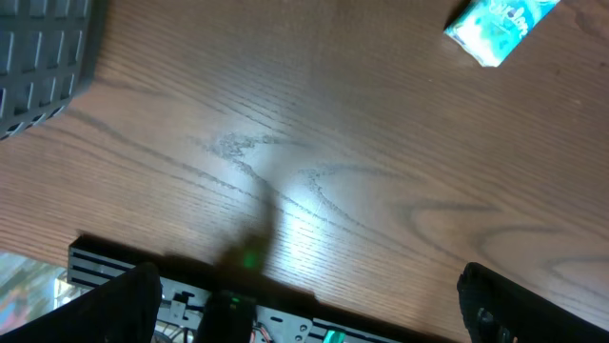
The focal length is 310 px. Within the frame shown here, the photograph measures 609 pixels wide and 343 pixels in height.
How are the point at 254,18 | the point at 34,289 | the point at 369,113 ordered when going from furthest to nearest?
the point at 34,289 > the point at 369,113 > the point at 254,18

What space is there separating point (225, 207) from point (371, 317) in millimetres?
243

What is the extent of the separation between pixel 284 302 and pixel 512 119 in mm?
336

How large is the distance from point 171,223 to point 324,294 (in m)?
0.210

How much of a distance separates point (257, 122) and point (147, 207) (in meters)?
0.170

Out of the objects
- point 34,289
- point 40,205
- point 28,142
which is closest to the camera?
point 28,142

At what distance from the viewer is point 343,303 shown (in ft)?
1.324

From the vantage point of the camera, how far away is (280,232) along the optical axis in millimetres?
365

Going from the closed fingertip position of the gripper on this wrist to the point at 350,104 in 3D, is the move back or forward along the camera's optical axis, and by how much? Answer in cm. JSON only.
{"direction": "forward", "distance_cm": 20.9}

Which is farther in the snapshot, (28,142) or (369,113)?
(28,142)

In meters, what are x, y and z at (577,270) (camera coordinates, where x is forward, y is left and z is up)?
(0.368, -0.325, -0.117)

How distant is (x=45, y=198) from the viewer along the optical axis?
1.184ft

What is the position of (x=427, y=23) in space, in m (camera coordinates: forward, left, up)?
(0.274, -0.108, 0.133)

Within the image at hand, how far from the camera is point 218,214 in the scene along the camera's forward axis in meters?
0.359

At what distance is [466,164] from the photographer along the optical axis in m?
0.322

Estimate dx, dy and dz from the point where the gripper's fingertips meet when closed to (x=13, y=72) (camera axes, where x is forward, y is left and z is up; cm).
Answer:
(9.9, 18.5, 9.7)

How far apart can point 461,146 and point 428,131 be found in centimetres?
3.9

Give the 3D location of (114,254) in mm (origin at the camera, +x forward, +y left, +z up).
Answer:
(377, 236, -101)

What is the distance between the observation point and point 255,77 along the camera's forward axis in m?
0.298

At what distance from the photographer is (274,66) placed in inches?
11.54

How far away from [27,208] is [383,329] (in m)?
0.474

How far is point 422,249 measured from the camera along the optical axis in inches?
14.37

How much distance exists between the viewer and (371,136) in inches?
12.42

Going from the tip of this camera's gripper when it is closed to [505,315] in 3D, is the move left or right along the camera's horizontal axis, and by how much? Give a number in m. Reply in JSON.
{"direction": "right", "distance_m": 0.046}

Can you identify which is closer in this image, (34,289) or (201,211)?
(201,211)

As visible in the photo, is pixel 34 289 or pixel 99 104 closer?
pixel 99 104

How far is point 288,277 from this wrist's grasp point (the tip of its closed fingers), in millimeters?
312
